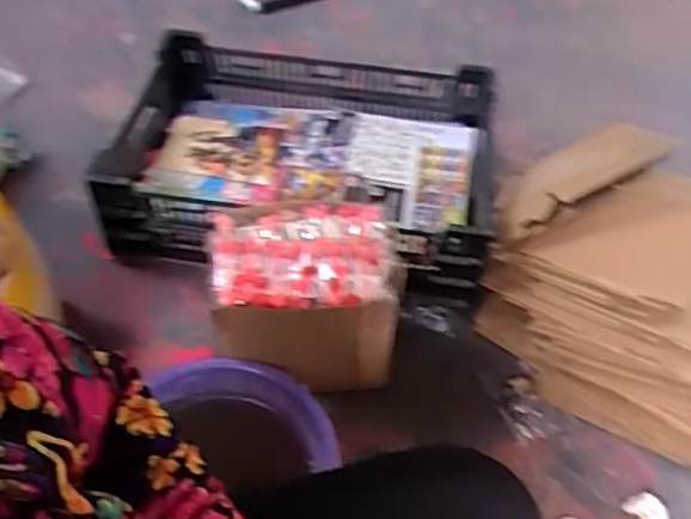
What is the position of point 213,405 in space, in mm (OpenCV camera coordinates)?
(-182, 201, 946)

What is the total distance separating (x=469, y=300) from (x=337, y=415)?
0.28 metres

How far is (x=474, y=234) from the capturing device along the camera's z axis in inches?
39.09

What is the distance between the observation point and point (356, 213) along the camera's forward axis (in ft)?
3.03

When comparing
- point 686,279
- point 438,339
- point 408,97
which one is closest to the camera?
point 686,279

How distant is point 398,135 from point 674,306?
0.60 meters

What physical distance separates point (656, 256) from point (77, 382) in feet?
2.54

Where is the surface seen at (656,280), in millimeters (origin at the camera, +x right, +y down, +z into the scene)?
(406, 27, 897)

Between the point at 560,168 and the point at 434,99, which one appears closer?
the point at 560,168

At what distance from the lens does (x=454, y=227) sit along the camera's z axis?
997mm

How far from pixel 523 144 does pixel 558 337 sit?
1.910 feet

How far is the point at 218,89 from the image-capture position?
1395 mm

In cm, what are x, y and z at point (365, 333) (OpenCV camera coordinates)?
(2.5, 9.4, 88.1)

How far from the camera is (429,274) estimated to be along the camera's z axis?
1.08 m

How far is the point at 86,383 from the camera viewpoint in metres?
0.37

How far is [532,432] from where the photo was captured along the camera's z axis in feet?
3.12

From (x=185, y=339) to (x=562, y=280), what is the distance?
1.860ft

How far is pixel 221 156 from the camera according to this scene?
1.27 m

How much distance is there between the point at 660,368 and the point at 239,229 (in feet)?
1.95

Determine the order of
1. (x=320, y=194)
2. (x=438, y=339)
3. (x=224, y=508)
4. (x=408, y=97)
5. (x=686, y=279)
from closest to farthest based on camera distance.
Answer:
1. (x=224, y=508)
2. (x=686, y=279)
3. (x=438, y=339)
4. (x=320, y=194)
5. (x=408, y=97)

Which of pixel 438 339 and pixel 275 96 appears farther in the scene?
pixel 275 96

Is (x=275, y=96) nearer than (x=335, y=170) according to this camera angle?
No

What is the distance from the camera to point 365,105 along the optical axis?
4.485 feet
